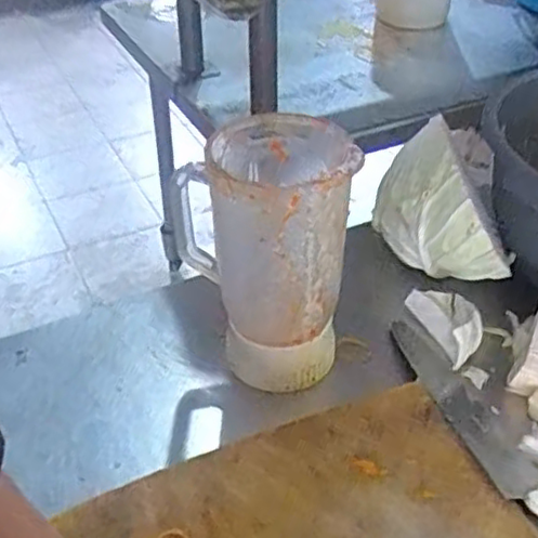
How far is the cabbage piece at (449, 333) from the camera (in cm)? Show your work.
Opposite edges: (412, 290), (467, 360)
Real size ≈ 8.9 cm
Size in the image = √((467 - 412)² + (360 - 290)²) = 89 px
Focal length ≈ 730 px
Distance from the camera = focal length × real size / size in the image = 730 × 8.9 / 89 = 73.0 cm
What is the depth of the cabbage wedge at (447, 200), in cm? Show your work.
Opposite edges: (430, 119), (508, 278)
Real size ≈ 18.8 cm
Size in the image = √((508 - 430)² + (278 - 119)²) = 177 px
Distance from the camera = focal length × real size / size in the image = 730 × 18.8 / 177 = 77.5 cm
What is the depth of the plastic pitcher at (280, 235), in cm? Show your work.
Opposite edges: (275, 112), (275, 393)
Real size ≈ 24.8 cm
Size in the image = 393 - 112 = 281 px
Distance from the camera = focal length × real size / size in the image = 730 × 24.8 / 281 = 64.4 cm
